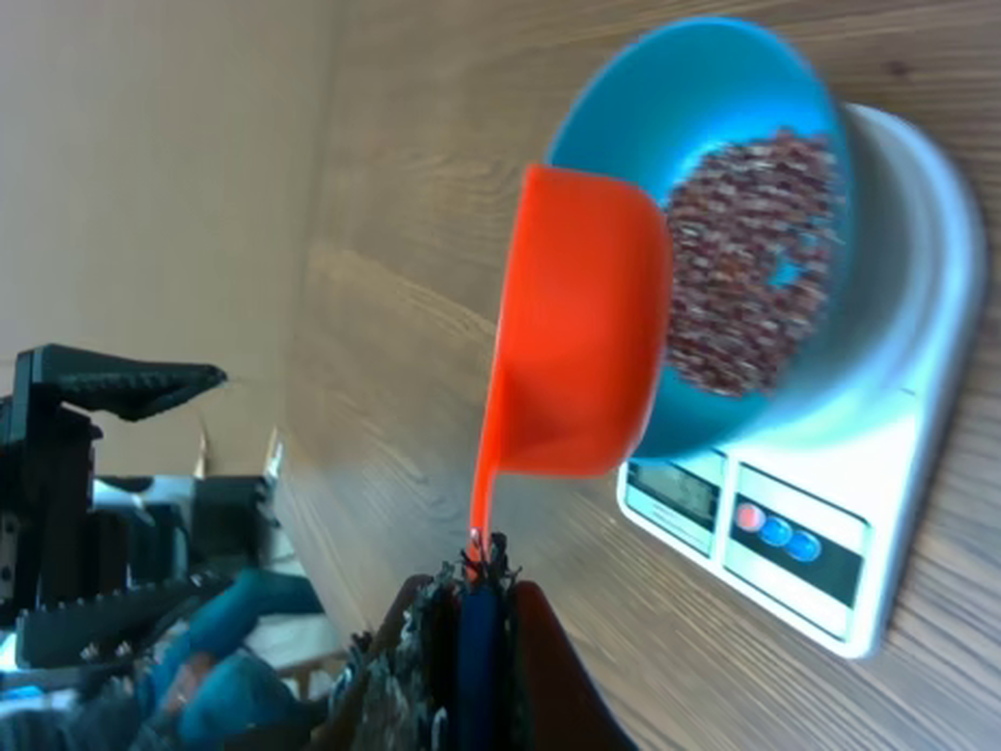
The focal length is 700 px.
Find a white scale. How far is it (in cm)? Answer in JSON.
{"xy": [786, 510], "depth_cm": 30.3}
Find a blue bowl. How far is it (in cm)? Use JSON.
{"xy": [708, 83], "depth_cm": 28.8}
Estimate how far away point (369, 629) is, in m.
0.722
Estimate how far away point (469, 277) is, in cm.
59.2
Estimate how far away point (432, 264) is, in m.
0.654
